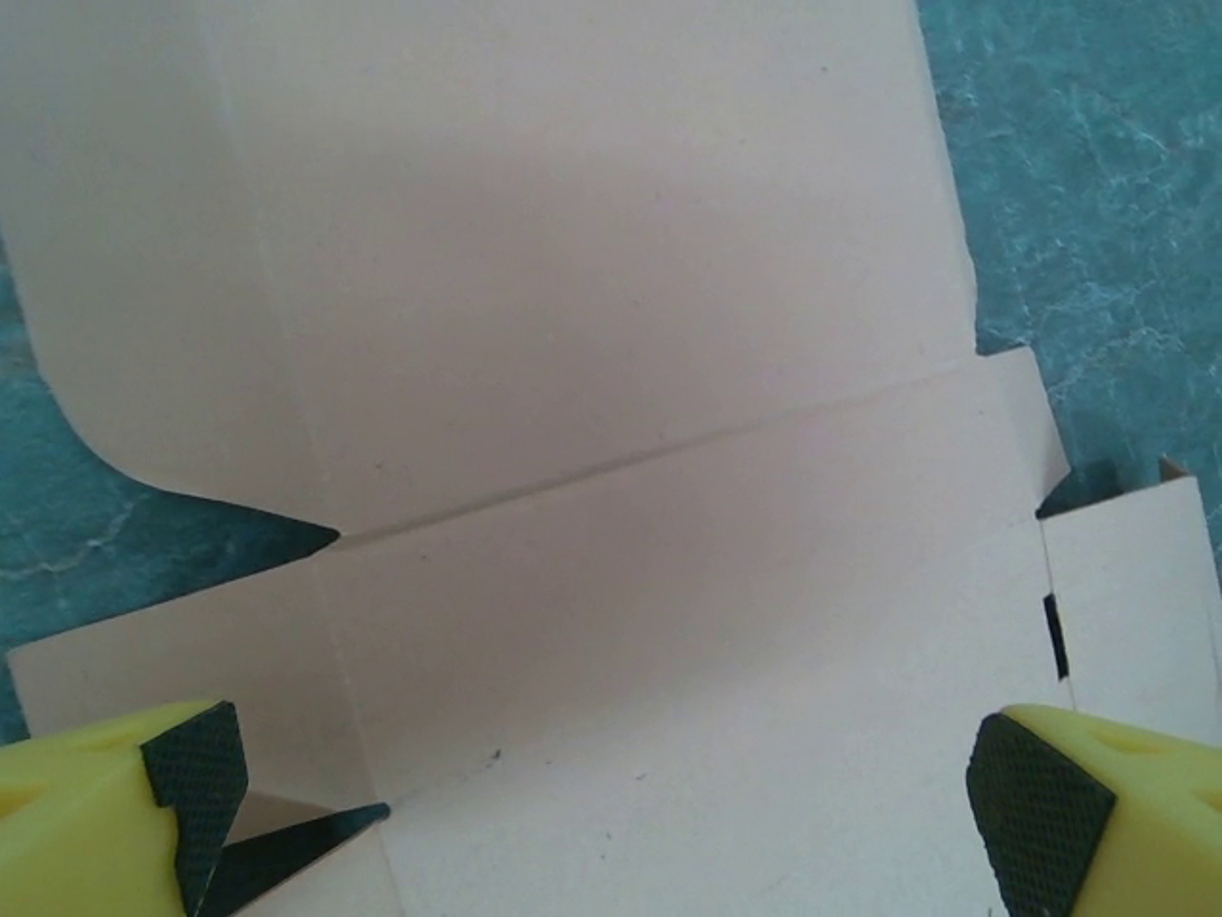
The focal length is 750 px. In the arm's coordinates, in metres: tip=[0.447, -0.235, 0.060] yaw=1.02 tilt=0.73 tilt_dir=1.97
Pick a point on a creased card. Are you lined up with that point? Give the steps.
Creased card: pixel (631, 383)
Spot straight below the gripper: (497, 683)
Offset right in the picture ~ 0.027 m
Offset up in the picture ~ 0.057 m
Picture right, in the arm's axes = (cos(yaw), sin(yaw)) = (cos(1.02), sin(1.02)) = (0.523, 0.852)
Picture up, in the arm's axes = (-sin(yaw), cos(yaw)) = (-0.852, 0.523)
Move = offset right * picture right + offset up * picture up = 0.027 * (0.523, 0.852) + 0.057 * (-0.852, 0.523) = (-0.034, 0.053) m
New position = tip + move = (0.447, -0.235) + (-0.034, 0.053) = (0.413, -0.182) m
Distance to move = sqrt((-0.034)**2 + 0.053**2) = 0.063 m
Lined up (within 0.02 m)? 0.063 >= 0.02, so no
